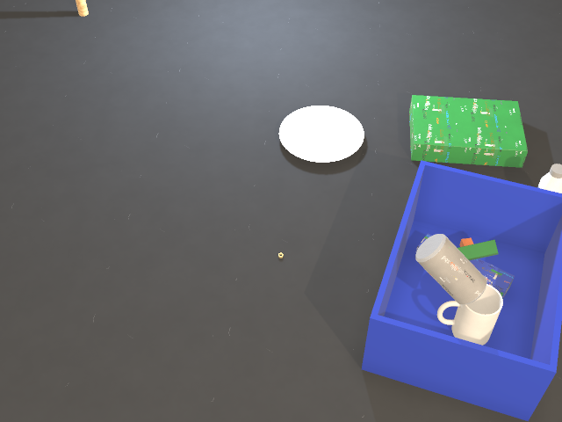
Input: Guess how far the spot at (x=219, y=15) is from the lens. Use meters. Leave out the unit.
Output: 2.07
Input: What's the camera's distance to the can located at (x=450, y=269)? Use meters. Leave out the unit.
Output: 1.19
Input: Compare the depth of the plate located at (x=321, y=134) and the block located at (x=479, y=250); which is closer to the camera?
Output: block
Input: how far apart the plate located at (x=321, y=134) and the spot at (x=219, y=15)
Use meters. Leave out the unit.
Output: 0.60
